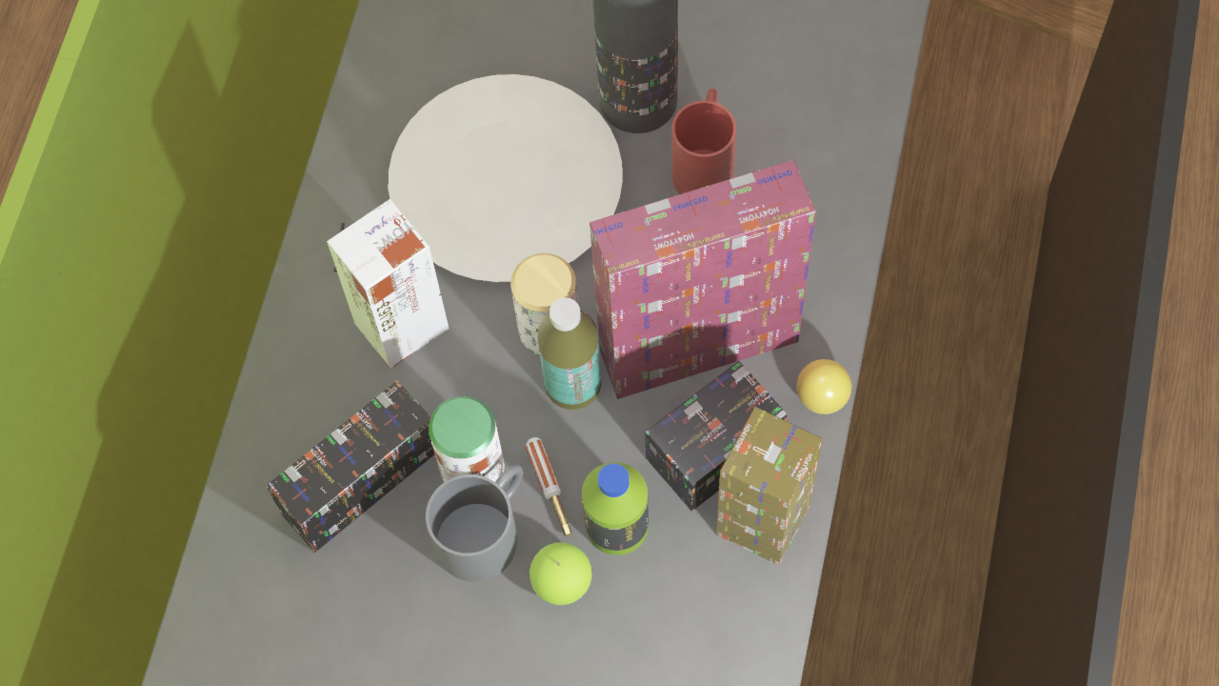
The picture puts the ball at x=824, y=386 at a depth of 7.0 feet.
The picture puts the mug at x=702, y=137 at a depth of 7.5 feet.
The picture puts the surface at x=609, y=552 at a depth of 6.9 feet.
The picture puts the box at x=702, y=277 at a depth of 6.5 feet.
The picture puts the surface at x=687, y=23 at a depth of 7.8 feet.
